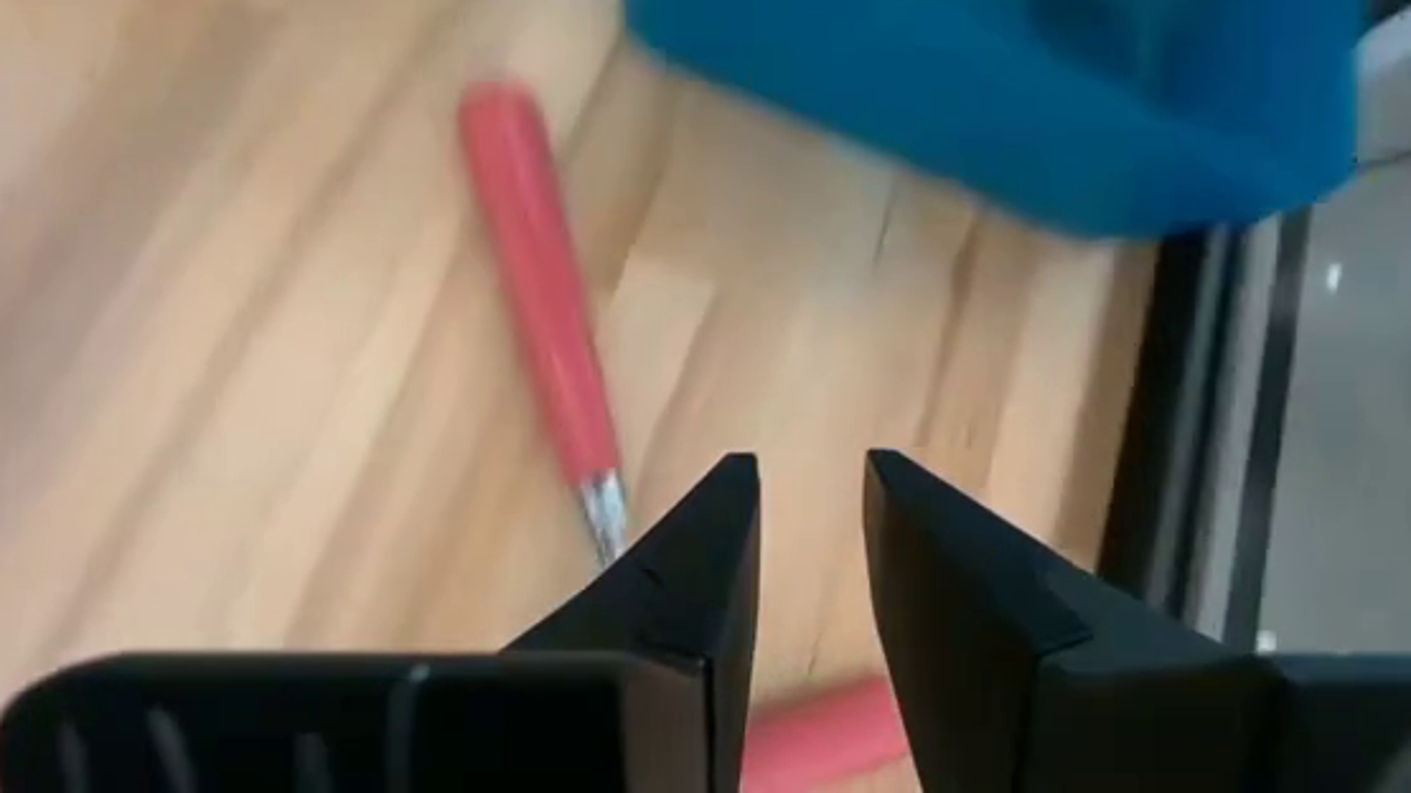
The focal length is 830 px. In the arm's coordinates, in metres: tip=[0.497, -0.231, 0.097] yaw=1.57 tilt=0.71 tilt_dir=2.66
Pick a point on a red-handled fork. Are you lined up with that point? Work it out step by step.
Red-handled fork: at (545, 400)
Where the gripper would land, going straight down: (640, 511)
Gap right in the image ≈ -0.024 m
Gap up in the image ≈ 0.023 m
Image right, in the arm's axes = (cos(yaw), sin(yaw)) = (cos(1.57), sin(1.57)) = (0.001, 1.000)
Image up, in the arm's axes = (-sin(yaw), cos(yaw)) = (-1.000, 0.001)
Move = gap right × image right + gap up × image up = -0.024 × (0.001, 1.000) + 0.023 × (-1.000, 0.001) = (-0.023, -0.024) m
Goal = tip + move = (0.497, -0.231) + (-0.023, -0.024) = (0.474, -0.255) m
Distance to move = √((-0.023)² + (-0.024)²) = 0.033 m
Lined up (within 0.02 m)? 0.033 ≥ 0.02, so no
